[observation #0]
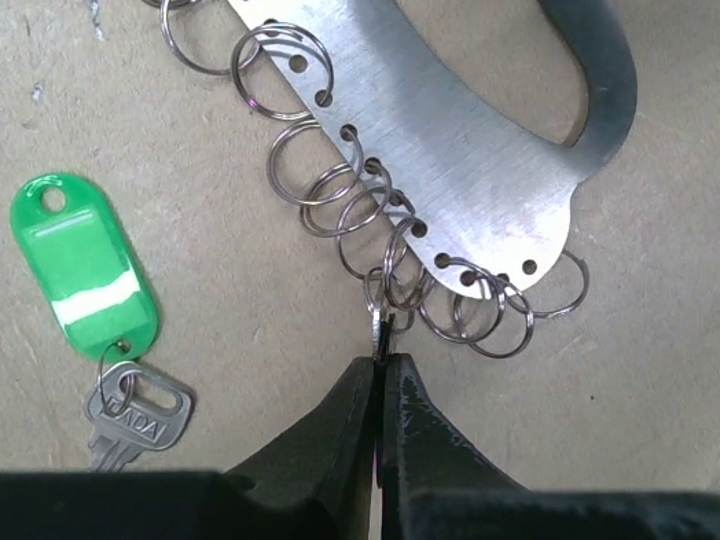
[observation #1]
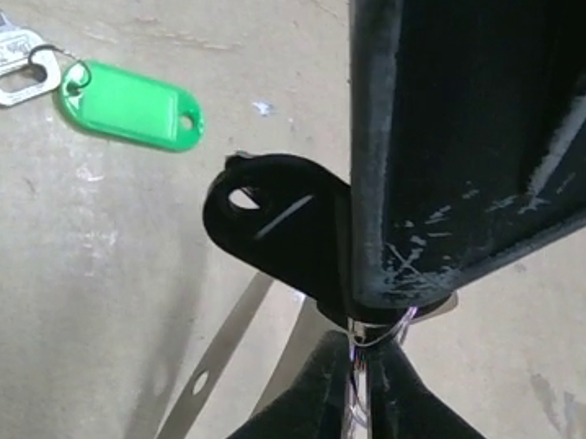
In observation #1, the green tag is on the left.
